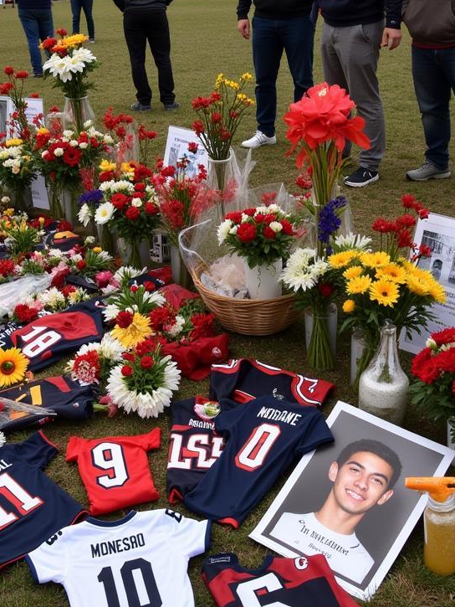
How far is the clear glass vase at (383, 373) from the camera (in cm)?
246.3
